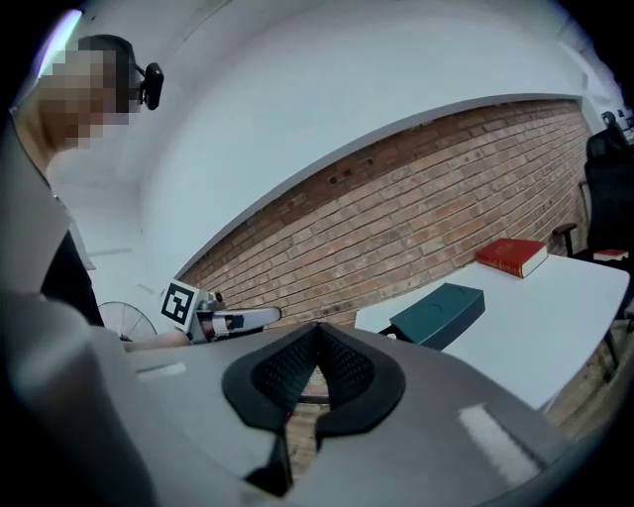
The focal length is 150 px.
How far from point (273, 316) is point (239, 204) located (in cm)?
66.0

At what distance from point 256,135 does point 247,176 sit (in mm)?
225

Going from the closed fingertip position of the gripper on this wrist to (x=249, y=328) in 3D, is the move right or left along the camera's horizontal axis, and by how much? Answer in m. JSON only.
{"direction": "left", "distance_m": 0.103}

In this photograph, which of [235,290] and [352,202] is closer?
[352,202]

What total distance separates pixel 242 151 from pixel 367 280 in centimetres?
91.0

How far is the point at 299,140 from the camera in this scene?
551 mm

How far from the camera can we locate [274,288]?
33.27 inches

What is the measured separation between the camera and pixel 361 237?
664 mm

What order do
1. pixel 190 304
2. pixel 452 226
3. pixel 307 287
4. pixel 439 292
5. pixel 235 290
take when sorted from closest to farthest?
pixel 190 304 < pixel 439 292 < pixel 452 226 < pixel 307 287 < pixel 235 290

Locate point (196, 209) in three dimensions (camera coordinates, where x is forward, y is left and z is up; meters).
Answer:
(0.803, 0.809, 0.273)

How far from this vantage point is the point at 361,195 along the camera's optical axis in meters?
0.64

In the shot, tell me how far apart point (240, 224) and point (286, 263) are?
1.345 ft

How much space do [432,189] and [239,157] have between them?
94.7 cm

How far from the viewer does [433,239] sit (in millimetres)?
563

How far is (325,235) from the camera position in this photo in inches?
28.12

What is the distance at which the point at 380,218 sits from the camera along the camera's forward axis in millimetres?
627

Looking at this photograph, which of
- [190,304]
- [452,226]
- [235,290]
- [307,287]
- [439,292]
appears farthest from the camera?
[235,290]

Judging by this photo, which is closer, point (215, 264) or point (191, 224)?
point (191, 224)

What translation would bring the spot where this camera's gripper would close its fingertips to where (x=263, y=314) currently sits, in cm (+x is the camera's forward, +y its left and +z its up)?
(11.0, 8.2, -4.7)

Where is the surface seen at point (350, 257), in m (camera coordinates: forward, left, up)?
(0.690, -0.143, -0.033)

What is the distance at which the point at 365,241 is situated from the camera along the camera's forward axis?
2.165ft

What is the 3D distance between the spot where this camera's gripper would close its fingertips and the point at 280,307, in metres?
0.83

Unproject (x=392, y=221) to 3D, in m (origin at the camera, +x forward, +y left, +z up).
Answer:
(0.612, -0.321, 0.130)

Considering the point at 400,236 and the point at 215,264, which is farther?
the point at 215,264

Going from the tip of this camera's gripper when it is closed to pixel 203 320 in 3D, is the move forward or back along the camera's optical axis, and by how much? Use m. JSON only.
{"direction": "forward", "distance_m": 0.078}

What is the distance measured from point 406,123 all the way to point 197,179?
1.21m

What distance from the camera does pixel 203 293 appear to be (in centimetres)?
20.0
